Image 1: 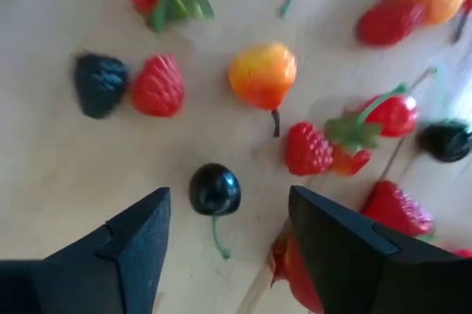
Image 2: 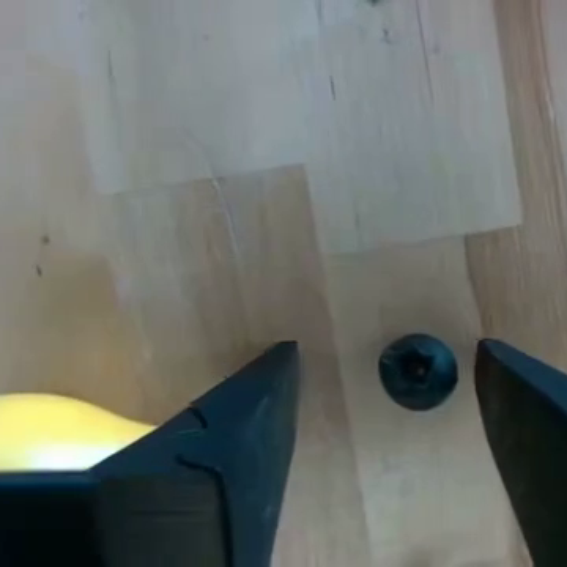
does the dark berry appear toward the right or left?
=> right
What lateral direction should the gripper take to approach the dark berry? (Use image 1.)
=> left
